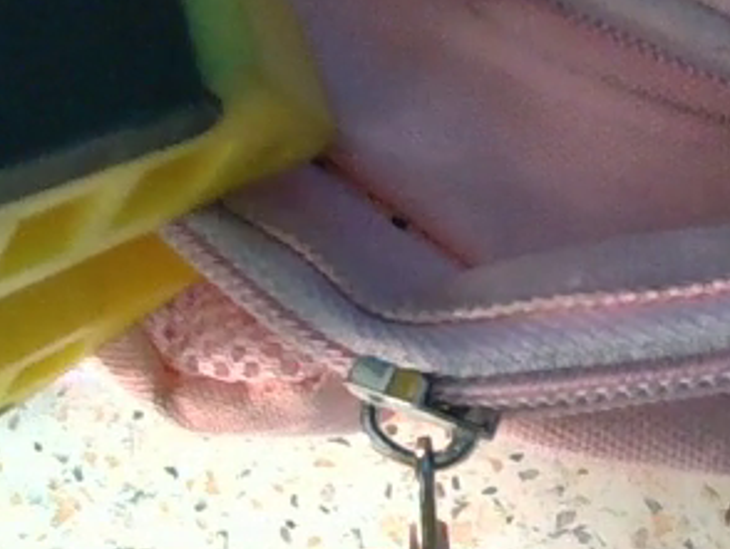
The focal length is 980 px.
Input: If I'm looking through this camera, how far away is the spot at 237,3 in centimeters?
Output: 6.9 cm
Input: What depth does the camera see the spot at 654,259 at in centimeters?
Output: 10.2 cm
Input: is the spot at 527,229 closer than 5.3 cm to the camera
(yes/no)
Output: no
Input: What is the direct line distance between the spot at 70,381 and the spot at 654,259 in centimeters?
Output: 12.3 cm
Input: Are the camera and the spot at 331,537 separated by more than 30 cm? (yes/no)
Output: no
